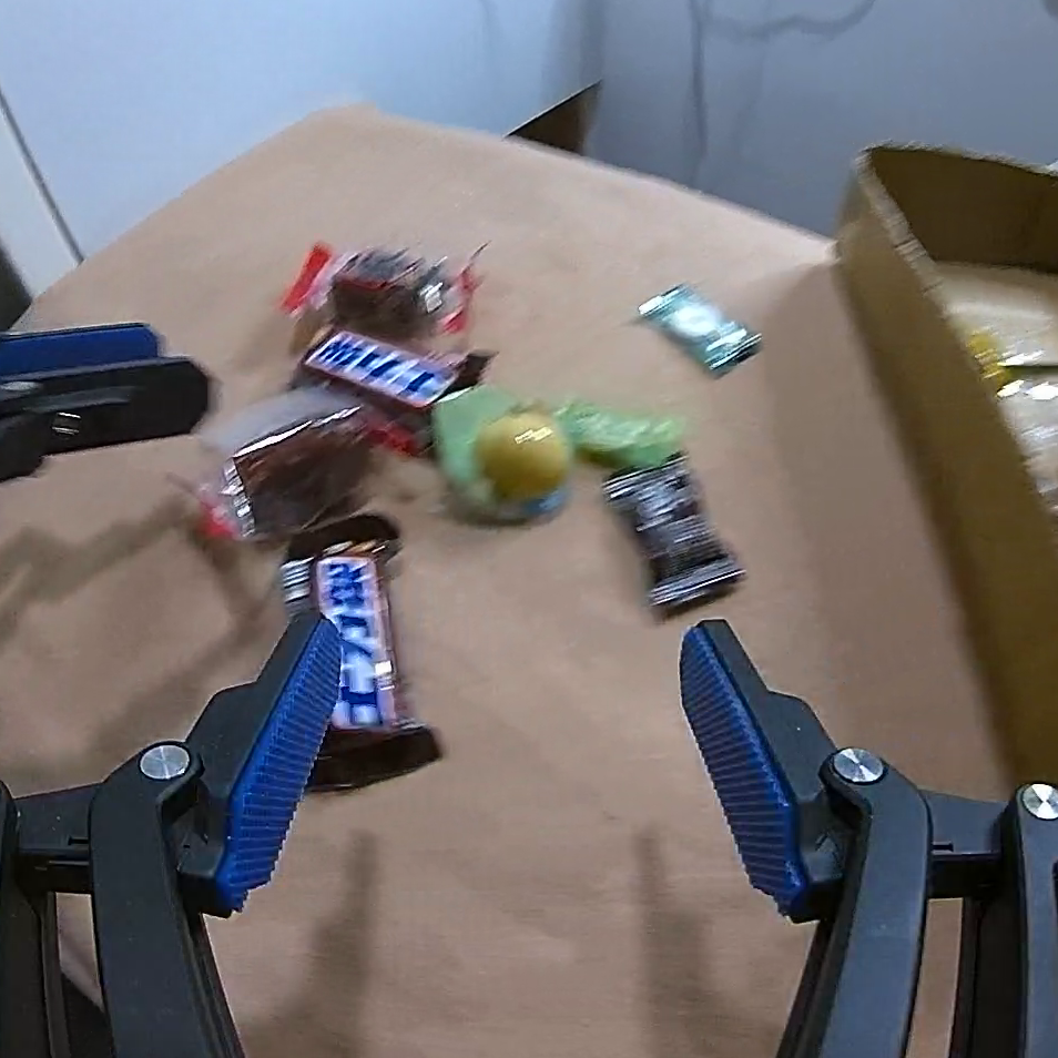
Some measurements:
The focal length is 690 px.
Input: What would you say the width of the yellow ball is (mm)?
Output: 27 mm
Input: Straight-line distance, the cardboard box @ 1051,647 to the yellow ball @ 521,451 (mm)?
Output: 171 mm
